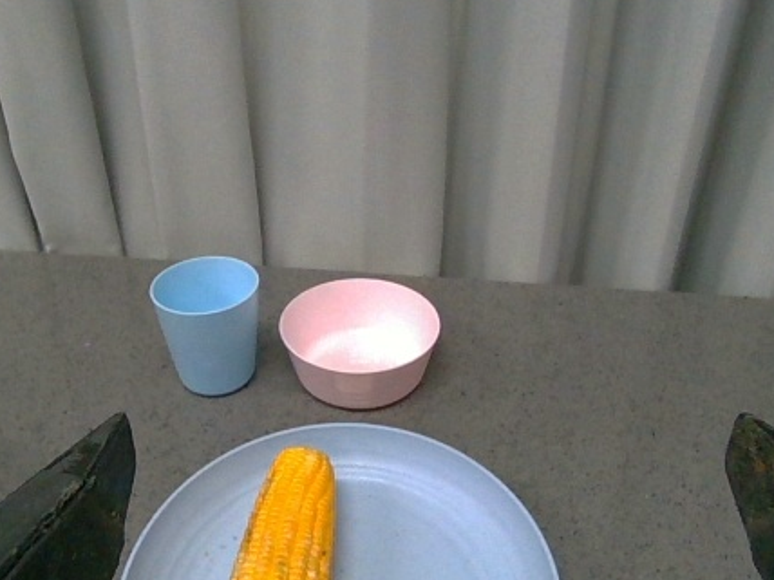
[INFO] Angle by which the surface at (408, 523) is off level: 2 deg
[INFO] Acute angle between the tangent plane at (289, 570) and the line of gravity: 73 deg
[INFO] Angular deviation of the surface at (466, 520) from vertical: 60 deg
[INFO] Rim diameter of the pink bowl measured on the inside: 110 mm
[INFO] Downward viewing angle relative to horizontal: 32 deg
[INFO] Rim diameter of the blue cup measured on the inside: 71 mm
